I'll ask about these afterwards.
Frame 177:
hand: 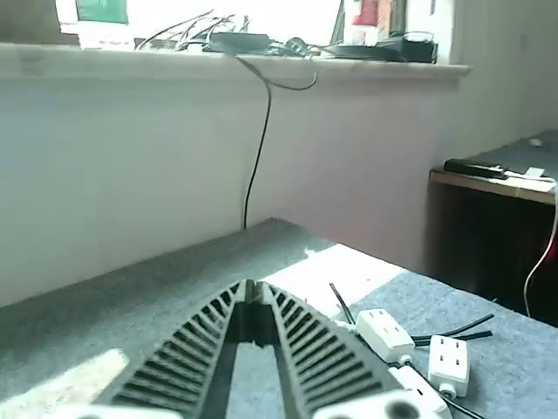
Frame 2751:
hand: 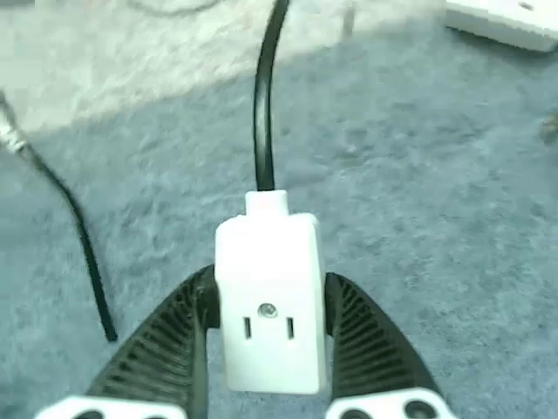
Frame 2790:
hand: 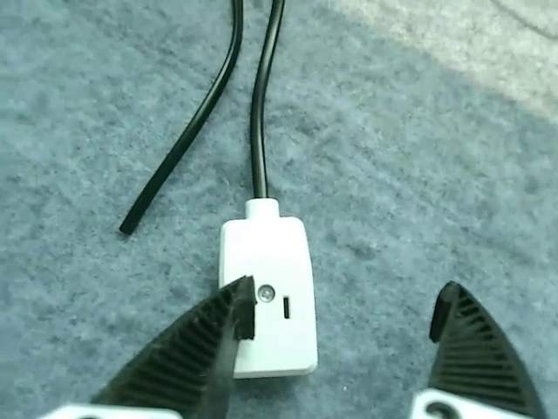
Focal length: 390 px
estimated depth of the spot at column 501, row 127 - 18.6 centimetres
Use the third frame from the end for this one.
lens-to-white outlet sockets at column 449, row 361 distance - 31.6 centimetres
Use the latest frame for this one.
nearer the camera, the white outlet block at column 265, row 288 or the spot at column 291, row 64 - the white outlet block at column 265, row 288
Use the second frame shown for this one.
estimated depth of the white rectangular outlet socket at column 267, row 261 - 11.5 centimetres
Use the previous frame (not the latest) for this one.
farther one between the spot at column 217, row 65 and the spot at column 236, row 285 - the spot at column 217, row 65
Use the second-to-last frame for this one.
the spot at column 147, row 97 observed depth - 21.6 centimetres
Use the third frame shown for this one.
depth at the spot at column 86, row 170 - 16.4 centimetres
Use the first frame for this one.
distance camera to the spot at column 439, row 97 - 93.5 centimetres
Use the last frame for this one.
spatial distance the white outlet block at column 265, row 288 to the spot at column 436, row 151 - 10.3 centimetres
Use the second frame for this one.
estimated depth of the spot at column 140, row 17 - 21.6 centimetres
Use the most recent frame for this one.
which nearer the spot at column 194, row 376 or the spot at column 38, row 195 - the spot at column 194, row 376
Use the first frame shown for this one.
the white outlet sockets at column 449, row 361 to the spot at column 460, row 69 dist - 83.2 centimetres
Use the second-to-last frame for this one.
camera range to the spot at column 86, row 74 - 22.1 centimetres
